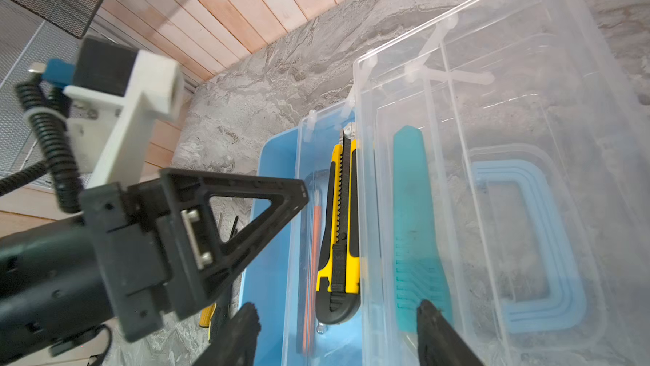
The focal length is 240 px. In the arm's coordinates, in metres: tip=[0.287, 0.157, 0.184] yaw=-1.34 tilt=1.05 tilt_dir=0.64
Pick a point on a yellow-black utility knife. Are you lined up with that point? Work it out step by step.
Yellow-black utility knife: pixel (338, 299)
Going straight down, the gripper lands at: (437, 306)
Gap right in the image ≈ -0.047 m
Gap up in the image ≈ 0.006 m
Image right, in the arm's axes = (cos(yaw), sin(yaw)) = (cos(-1.34), sin(-1.34)) = (0.229, -0.973)
Image up, in the arm's axes = (-sin(yaw), cos(yaw)) = (0.973, 0.229)
Move = gap right × image right + gap up × image up = -0.047 × (0.229, -0.973) + 0.006 × (0.973, 0.229) = (-0.005, 0.047) m
Target = tip + move = (0.287, 0.157) + (-0.005, 0.047) = (0.282, 0.204) m
Length of the move = √((-0.005)² + 0.047²) = 0.047 m
Lined up (within 0.02 m)? 0.047 ≥ 0.02, so no
